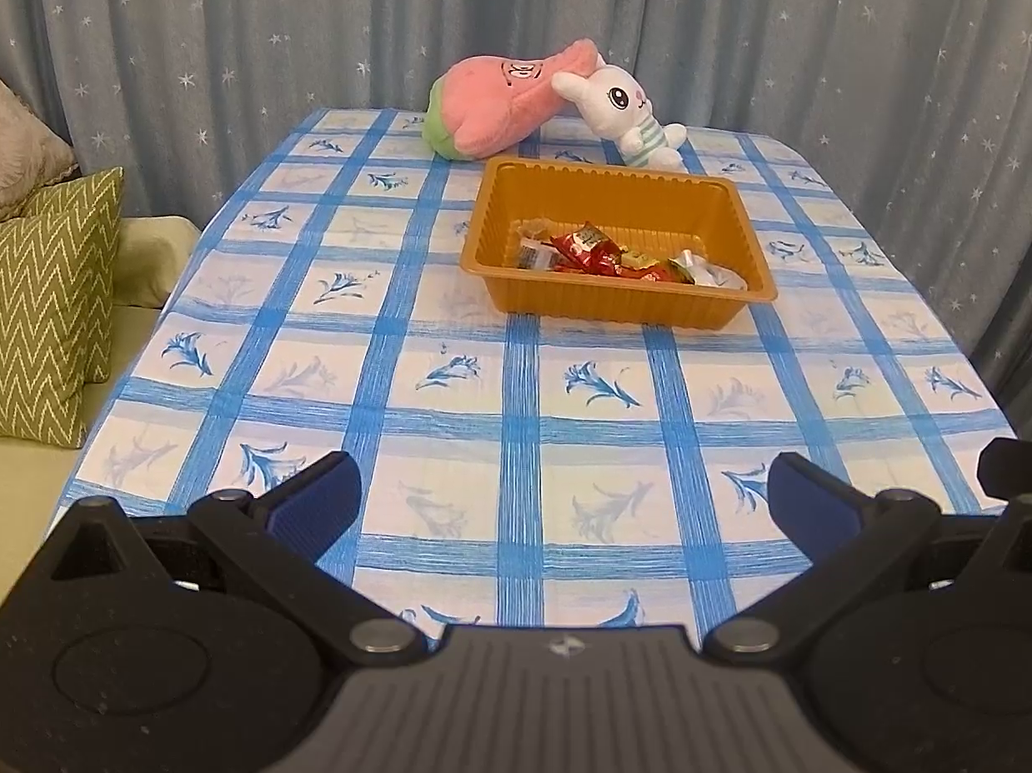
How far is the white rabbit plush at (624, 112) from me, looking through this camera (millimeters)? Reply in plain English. The white rabbit plush at (624, 112) is at a depth of 738 mm.
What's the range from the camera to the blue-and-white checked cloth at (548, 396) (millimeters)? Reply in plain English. The z-distance from the camera to the blue-and-white checked cloth at (548, 396) is 480 mm.
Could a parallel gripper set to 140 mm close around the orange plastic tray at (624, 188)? No.
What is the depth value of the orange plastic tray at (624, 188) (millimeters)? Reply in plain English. The range from the camera to the orange plastic tray at (624, 188) is 663 mm.
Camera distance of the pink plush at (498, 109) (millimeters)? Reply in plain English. The pink plush at (498, 109) sits 734 mm from the camera.
